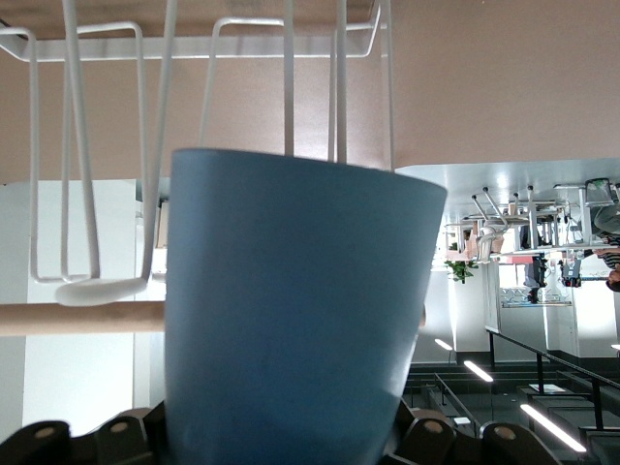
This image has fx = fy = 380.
<question>Does the camera see the rod near (x=77, y=318) at a greater distance than the cup near (x=292, y=310)?</question>
<answer>Yes.</answer>
<question>Which lies at a shorter distance from the camera: the spot at (x=244, y=305) or the spot at (x=6, y=142)?</question>
<answer>The spot at (x=244, y=305).</answer>
<question>Is the gap between the camera and the spot at (x=277, y=223) smaller than 0.03 m?</question>
<answer>No.</answer>
<question>camera to the spot at (x=183, y=287) distance pls</question>
<answer>0.087 m.</answer>
<question>Tell me the distance between the rod near (x=77, y=318) and the cup near (x=292, y=310).</question>
<answer>0.120 m.</answer>
